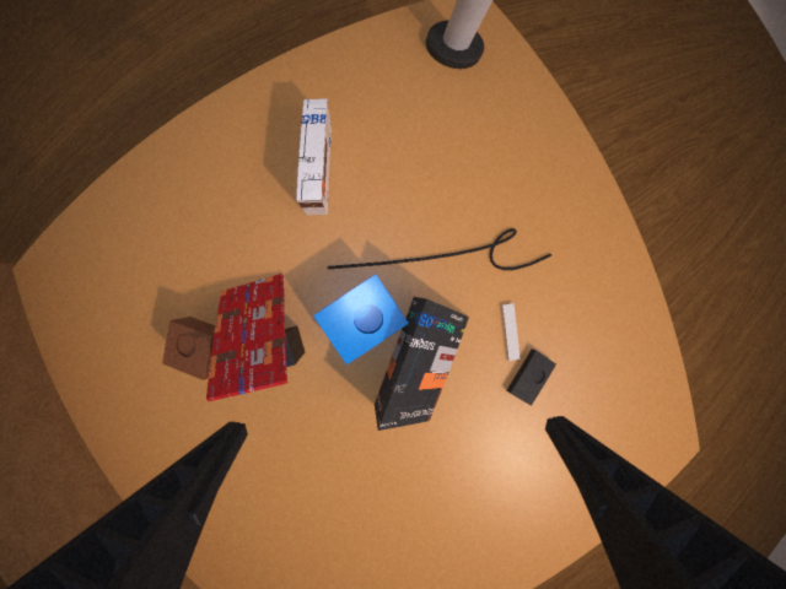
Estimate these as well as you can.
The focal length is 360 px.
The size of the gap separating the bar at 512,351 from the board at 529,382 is 1 cm.
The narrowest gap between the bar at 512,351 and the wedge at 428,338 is 5 cm.
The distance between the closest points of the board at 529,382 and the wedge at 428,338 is 9 cm.
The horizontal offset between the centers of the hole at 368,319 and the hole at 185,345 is 23 cm.
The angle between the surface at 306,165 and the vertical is 90 degrees.
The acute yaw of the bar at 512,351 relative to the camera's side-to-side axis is 81 degrees.
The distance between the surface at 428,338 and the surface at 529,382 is 18 cm.
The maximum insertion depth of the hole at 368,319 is 2 cm.
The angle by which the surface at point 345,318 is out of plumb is 90 degrees.
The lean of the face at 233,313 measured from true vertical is 40 degrees.
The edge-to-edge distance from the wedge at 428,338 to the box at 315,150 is 15 cm.
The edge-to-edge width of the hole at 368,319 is 3 cm.
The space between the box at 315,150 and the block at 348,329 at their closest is 10 cm.
